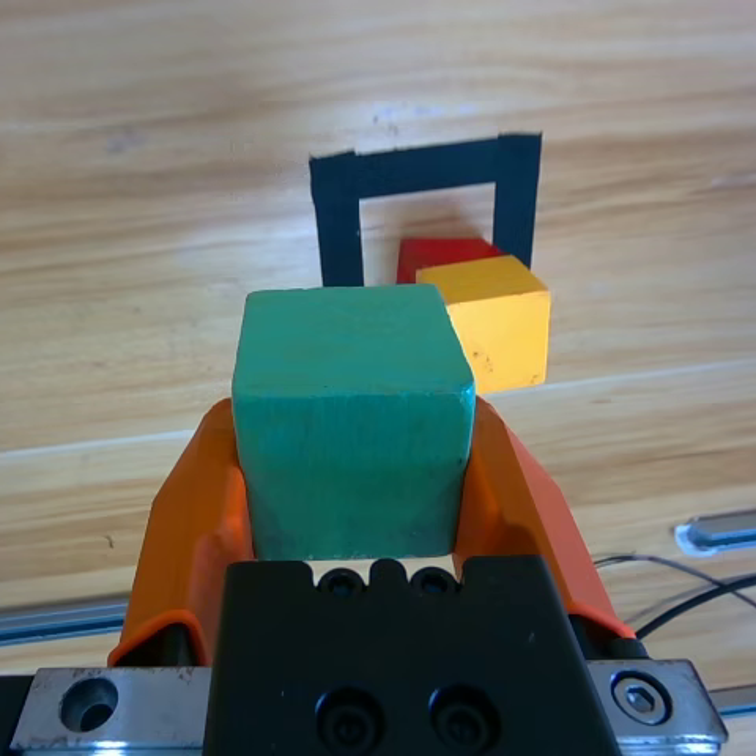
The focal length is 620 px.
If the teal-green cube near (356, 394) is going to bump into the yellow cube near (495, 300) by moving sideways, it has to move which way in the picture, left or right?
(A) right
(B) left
(A) right
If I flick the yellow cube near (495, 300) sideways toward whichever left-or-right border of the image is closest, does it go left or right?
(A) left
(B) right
(B) right
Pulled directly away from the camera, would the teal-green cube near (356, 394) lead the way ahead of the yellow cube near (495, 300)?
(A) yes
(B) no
(B) no
